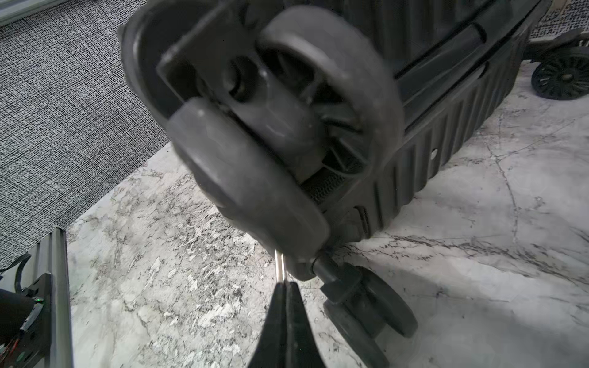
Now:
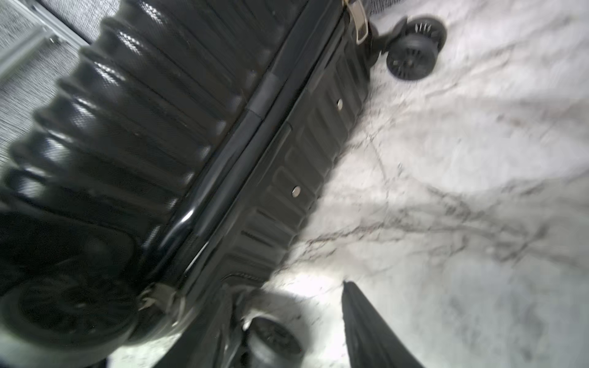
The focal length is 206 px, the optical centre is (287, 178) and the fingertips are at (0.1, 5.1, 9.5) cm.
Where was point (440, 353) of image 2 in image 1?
out of view
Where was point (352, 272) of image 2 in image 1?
[453, 288]
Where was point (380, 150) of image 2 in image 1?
[510, 174]
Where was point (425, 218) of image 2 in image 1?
[574, 266]
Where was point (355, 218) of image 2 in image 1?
[463, 233]
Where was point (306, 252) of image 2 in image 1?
[388, 246]
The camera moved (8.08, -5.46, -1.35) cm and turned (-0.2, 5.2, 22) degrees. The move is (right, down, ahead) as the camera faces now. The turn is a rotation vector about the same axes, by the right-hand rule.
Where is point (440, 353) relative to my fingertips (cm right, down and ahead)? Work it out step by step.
Same point in image 1: out of view, so can't triangulate
Depth by eye ≈ 14.0 cm
Right of the camera ≈ 10.5 cm
Down from the camera ≈ 11.1 cm
From the fingertips = (right, down, depth) − fingertips = (10.5, 11.1, 14.0) − (0.1, 5.1, 9.5) = (10.4, 6.0, 4.5) cm
Between the fingers? no
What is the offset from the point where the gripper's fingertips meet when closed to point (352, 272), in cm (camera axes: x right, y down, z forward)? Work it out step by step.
Same point in image 1: (453, 288)
Lens distortion: small
With the camera's turn undone = (453, 288) rotated by (0.2, -5.2, -22) degrees = (450, 218)
Disparity in x = 450 − 352 = 98 px
Pixels from centre = 450 − 287 = 163 px
Depth = (focal length × move right − pixels from centre × move ahead) ÷ disparity = (206 × 8.08 − 163 × (-1.35)) ÷ 98 = (1664.48 − (-220.05)) ÷ 98 = 1884.53 ÷ 98 = 19.2 cm
Right of the camera ≈ 6.1 cm
Down from the camera ≈ 8.2 cm
From the fingertips = (right, down, depth) − fingertips = (6.1, 8.2, 19.2) − (0.1, 5.1, 9.5) = (6.0, 3.1, 9.7) cm
Between the fingers? no
